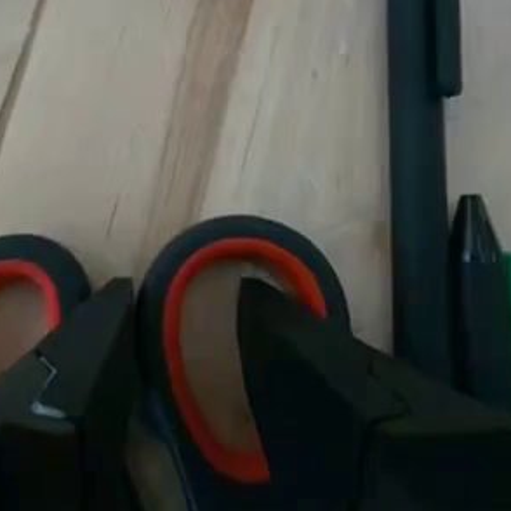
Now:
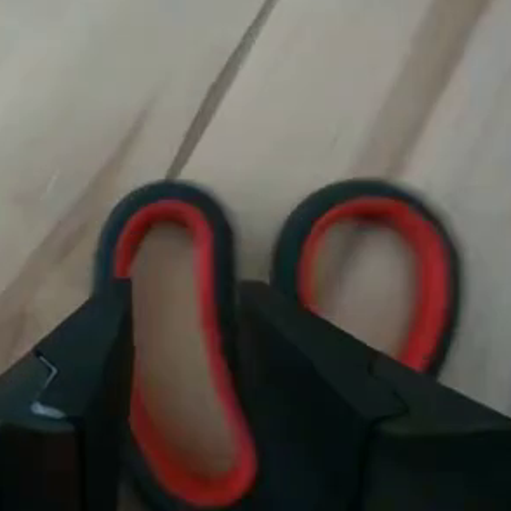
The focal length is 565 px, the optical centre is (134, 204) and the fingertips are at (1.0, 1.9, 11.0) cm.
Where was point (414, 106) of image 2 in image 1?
[192, 153]
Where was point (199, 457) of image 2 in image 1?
out of view
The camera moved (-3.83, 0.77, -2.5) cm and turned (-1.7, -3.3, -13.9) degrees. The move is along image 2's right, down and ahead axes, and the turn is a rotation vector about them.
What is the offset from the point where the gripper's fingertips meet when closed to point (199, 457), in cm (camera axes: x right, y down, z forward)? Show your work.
Same point in image 1: out of view, so can't triangulate
Depth by eye ≈ 11.9 cm
Right of the camera = (x - centre x) · depth / focal length = (199 - 134) · 11.9 / 565 = 1.4 cm
Down from the camera = (y - centre y) · depth / focal length = (457 - 204) · 11.9 / 565 = 5.3 cm
From the fingertips = (right, down, depth) - fingertips = (1.4, 5.3, 11.9) - (1.0, 1.9, 11.0) = (0.4, 3.4, 0.9) cm
Between the fingers? no
